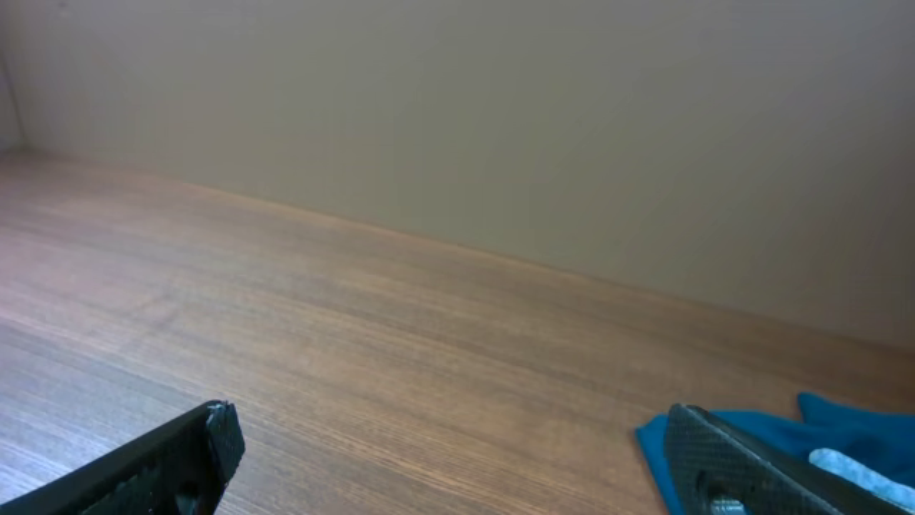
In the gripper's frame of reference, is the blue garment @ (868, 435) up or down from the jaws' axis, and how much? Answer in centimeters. Move 21.0 centimeters down.
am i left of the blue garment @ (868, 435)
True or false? true
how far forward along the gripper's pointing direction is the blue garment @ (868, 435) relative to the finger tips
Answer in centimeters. That'd be 20.4 centimeters.
